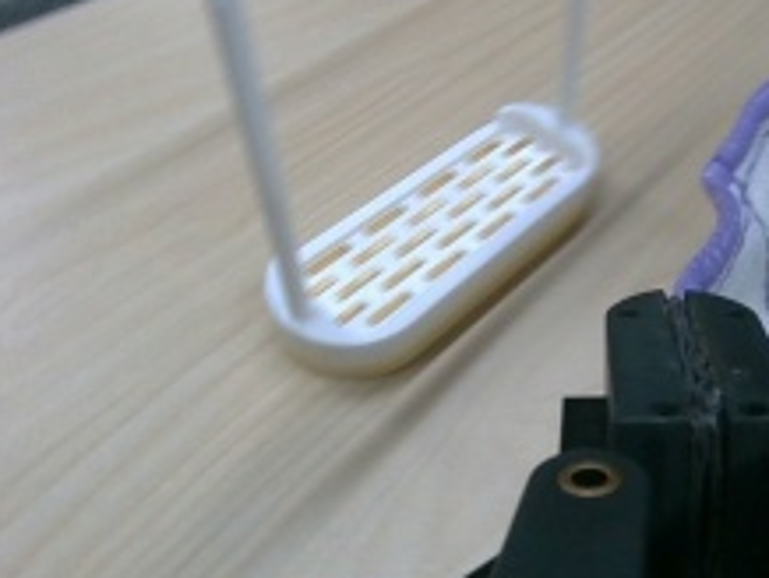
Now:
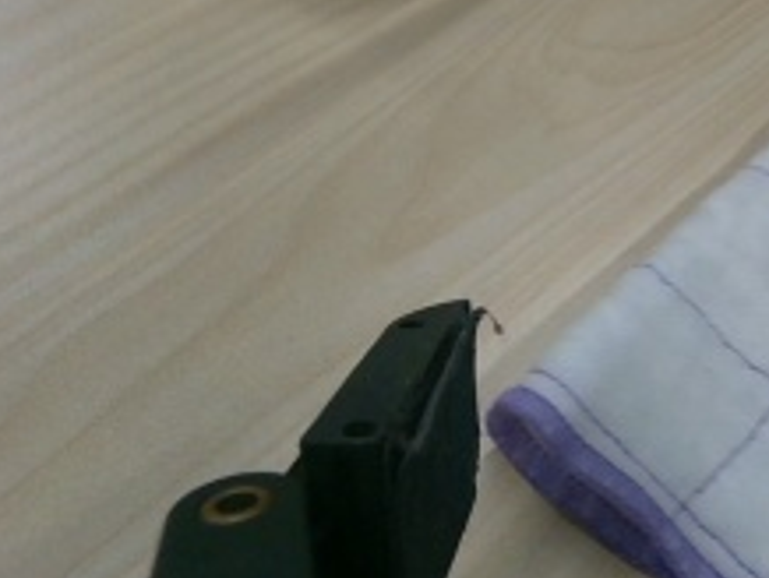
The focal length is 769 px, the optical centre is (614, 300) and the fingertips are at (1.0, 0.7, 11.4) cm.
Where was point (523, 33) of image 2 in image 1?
[496, 394]
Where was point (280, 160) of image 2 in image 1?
[338, 526]
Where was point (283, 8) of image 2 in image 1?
[329, 396]
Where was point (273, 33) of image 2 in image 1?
[324, 419]
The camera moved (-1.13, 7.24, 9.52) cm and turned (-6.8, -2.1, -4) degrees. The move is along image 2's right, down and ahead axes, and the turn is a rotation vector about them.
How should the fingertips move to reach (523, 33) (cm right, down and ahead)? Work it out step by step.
Match in image 1: (496, 394)
Lens distortion: small
Without the rotation = (496, 394) rotated by (6.8, 2.1, 4) degrees = (522, 295)
Parallax in y = 295 − 33 = 262 px
Pixels from centre = 295 − 300 = -5 px
Depth = (focal length × move down − pixels from centre × move ahead) ÷ parallax = (769 × 7.24 − (-5) × 9.52) ÷ 262 = (5567.56 − (-47.6)) ÷ 262 = 5615.16 ÷ 262 = 21.4 cm
Right of the camera = (x − centre x) × depth ÷ focal length = (523 − 614) × 21.4 ÷ 769 = -2.5 cm
Down from the camera = (y − centre y) × depth ÷ focal length = (33 − 300) × 21.4 ÷ 769 = -7.4 cm
Offset = (right, down, depth) − fingertips = (-2.5, -7.4, 21.4) − (1.0, 0.7, 11.4) = (-3.5, -8.1, 10.0) cm
Would closing now pinch that exact spot? no
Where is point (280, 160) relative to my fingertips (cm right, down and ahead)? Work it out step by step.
Match in image 1: (338, 526)
Lens distortion: small
Without the rotation = (338, 526) rotated by (6.8, 2.1, 4) degrees = (365, 410)
Parallax in y = 410 − 160 = 250 px
Pixels from centre = 410 − 300 = 110 px
Depth = (focal length × move down − pixels from centre × move ahead) ÷ parallax = (769 × 7.24 − 110 × 9.52) ÷ 250 = (5567.56 − 1047.2) ÷ 250 = 4520.36 ÷ 250 = 18.1 cm
Right of the camera = (x − centre x) × depth ÷ focal length = (280 − 614) × 18.1 ÷ 769 = -7.9 cm
Down from the camera = (y − centre y) × depth ÷ focal length = (160 − 300) × 18.1 ÷ 769 = -3.3 cm
Offset = (right, down, depth) − fingertips = (-7.9, -3.3, 18.1) − (1.0, 0.7, 11.4) = (-8.9, -4.0, 6.7) cm
Would closing now pinch that exact spot? no
